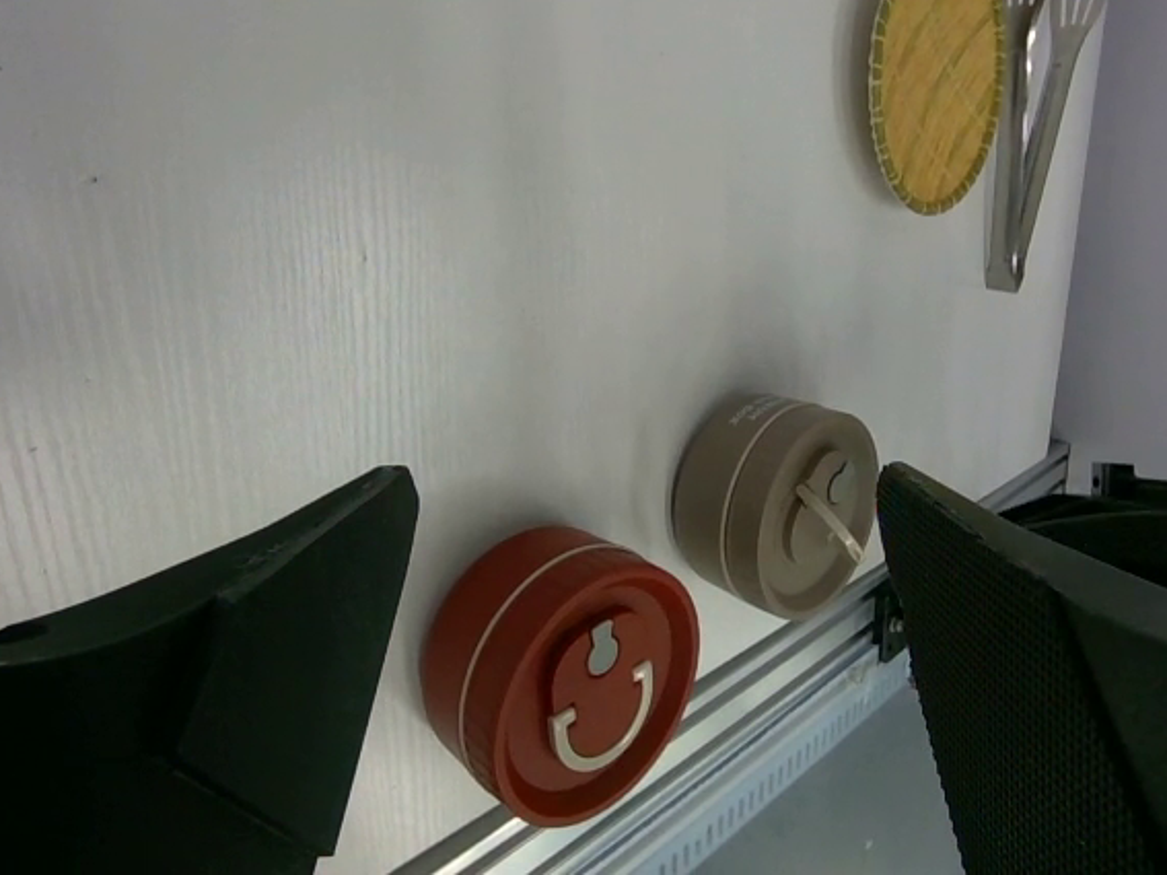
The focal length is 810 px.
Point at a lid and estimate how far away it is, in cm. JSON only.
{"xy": [562, 643], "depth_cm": 31.8}
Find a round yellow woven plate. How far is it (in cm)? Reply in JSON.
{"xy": [937, 42], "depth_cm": 52.5}
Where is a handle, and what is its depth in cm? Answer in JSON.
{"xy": [579, 762], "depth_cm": 33.3}
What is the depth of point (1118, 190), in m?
0.81
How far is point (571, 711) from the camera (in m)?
0.32
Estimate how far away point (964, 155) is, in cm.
56.5
